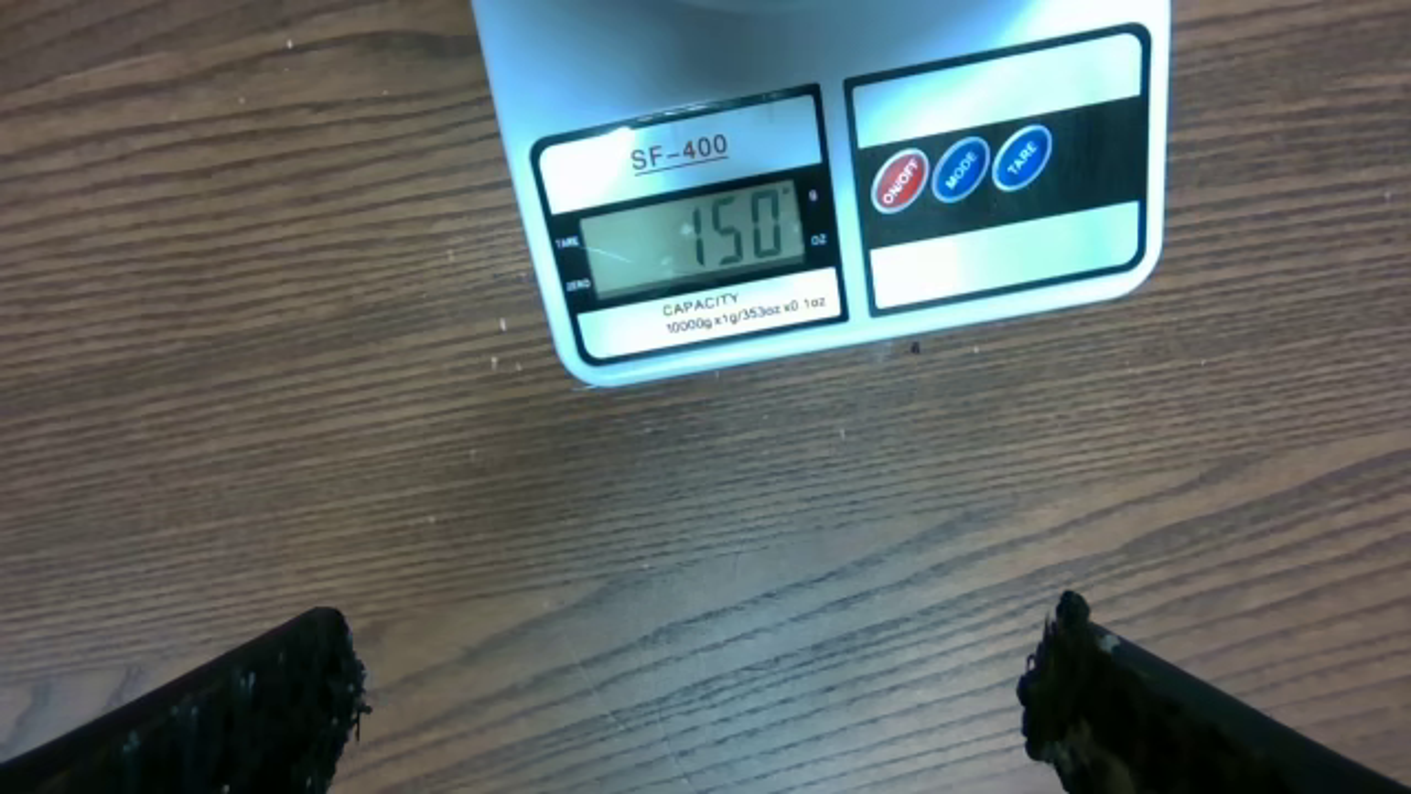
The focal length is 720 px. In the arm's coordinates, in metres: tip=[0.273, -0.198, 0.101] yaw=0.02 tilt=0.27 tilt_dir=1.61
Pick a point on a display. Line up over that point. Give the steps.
Display: pixel (684, 241)
Where the gripper would land: (708, 446)
Error right in the picture ≈ -0.006 m
Error up in the picture ≈ 0.056 m
Picture right, in the arm's axes = (cos(yaw), sin(yaw)) = (cos(0.02), sin(0.02)) = (1.000, 0.020)
Picture up, in the arm's axes = (-sin(yaw), cos(yaw)) = (-0.020, 1.000)
Move = error right × picture right + error up × picture up = -0.006 × (1.000, 0.020) + 0.056 × (-0.020, 1.000) = (-0.007, 0.056) m
New position = tip + move = (0.273, -0.198) + (-0.007, 0.056) = (0.266, -0.142) m
Distance to move = √((-0.007)² + 0.056²) = 0.056 m
Lined up already (within 0.02 m)? 0.056 ≥ 0.02, so no
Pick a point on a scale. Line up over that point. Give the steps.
Scale: pixel (825, 175)
Where the gripper would land: (708, 446)
Error right in the picture ≈ 0.027 m
Error up in the picture ≈ 0.071 m
Picture right, in the arm's axes = (cos(yaw), sin(yaw)) = (cos(0.02), sin(0.02)) = (1.000, 0.020)
Picture up, in the arm's axes = (-sin(yaw), cos(yaw)) = (-0.020, 1.000)
Move = error right × picture right + error up × picture up = 0.027 × (1.000, 0.020) + 0.071 × (-0.020, 1.000) = (0.026, 0.072) m
New position = tip + move = (0.273, -0.198) + (0.026, 0.072) = (0.299, -0.126) m
Distance to move = √(0.026² + 0.072²) = 0.077 m
Lined up already (within 0.02 m)? 0.077 ≥ 0.02, so no
